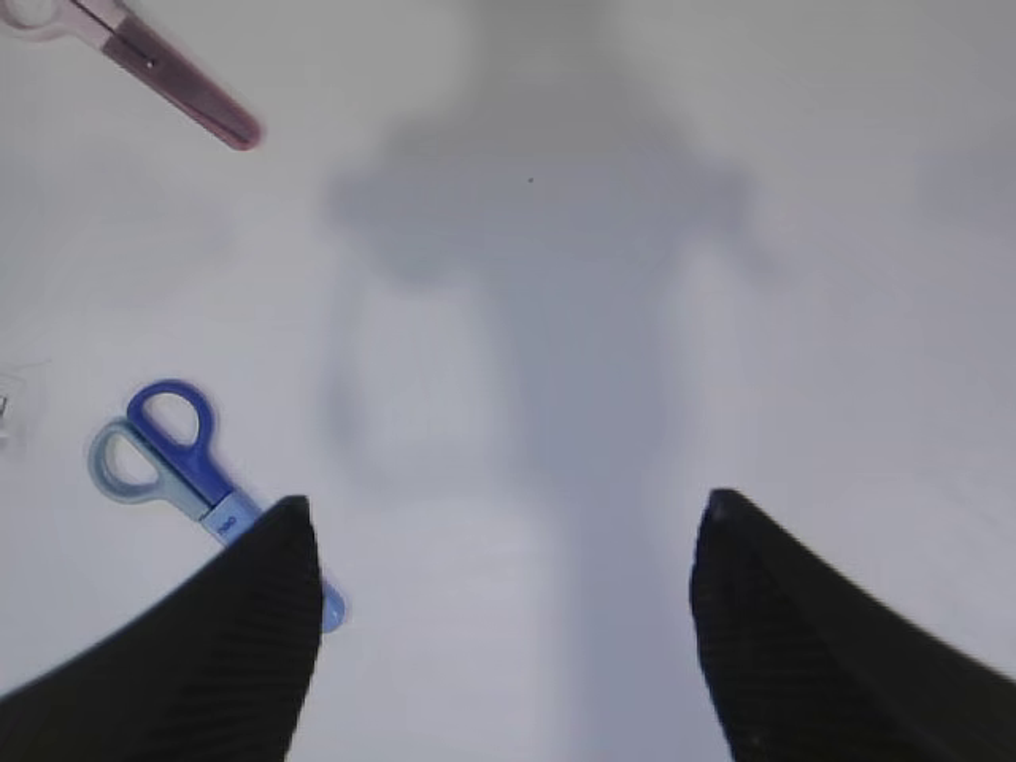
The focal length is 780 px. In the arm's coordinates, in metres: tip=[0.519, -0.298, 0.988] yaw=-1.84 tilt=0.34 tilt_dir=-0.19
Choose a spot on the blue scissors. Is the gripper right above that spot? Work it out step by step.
Blue scissors: at (183, 467)
Going straight down, the gripper lands at: (508, 372)
Offset right in the image: about -0.129 m
Offset up in the image: about -0.037 m
Image right, in the arm's axes = (cos(yaw), sin(yaw)) = (cos(-1.84), sin(-1.84)) = (-0.266, -0.964)
Image up, in the arm's axes = (-sin(yaw), cos(yaw)) = (0.964, -0.266)
Move = offset right * image right + offset up * image up = -0.129 * (-0.266, -0.964) + (-0.037) * (0.964, -0.266) = (-0.001, 0.134) m
New position = tip + move = (0.519, -0.298) + (-0.001, 0.134) = (0.518, -0.164) m
Distance to move = sqrt((-0.001)^2 + 0.134^2) = 0.134 m
Lined up (within 0.02 m)? 0.134 >= 0.02, so no
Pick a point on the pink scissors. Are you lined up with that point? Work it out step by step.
Pink scissors: at (151, 65)
Going straight down, the gripper lands at: (508, 372)
Offset right in the image: about -0.143 m
Offset up in the image: about 0.123 m
Image right, in the arm's axes = (cos(yaw), sin(yaw)) = (cos(-1.84), sin(-1.84)) = (-0.266, -0.964)
Image up, in the arm's axes = (-sin(yaw), cos(yaw)) = (0.964, -0.266)
Move = offset right * image right + offset up * image up = -0.143 * (-0.266, -0.964) + 0.123 * (0.964, -0.266) = (0.157, 0.105) m
New position = tip + move = (0.519, -0.298) + (0.157, 0.105) = (0.676, -0.193) m
Distance to move = sqrt(0.157^2 + 0.105^2) = 0.189 m
Lined up (within 0.02 m)? 0.189 >= 0.02, so no
